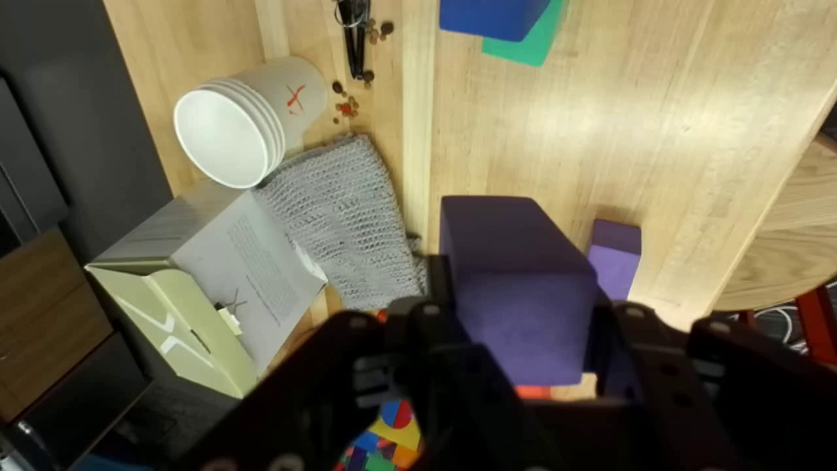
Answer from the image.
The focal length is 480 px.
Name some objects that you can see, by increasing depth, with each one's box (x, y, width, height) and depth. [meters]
1. green block: [482, 0, 81, 67], 0.268 m
2. white paper cup: [174, 57, 153, 131], 0.341 m
3. open cardboard box: [86, 181, 240, 217], 0.431 m
4. gray knitted cloth: [255, 135, 167, 175], 0.468 m
5. wooden drawer cabinet: [0, 230, 112, 191], 2.360 m

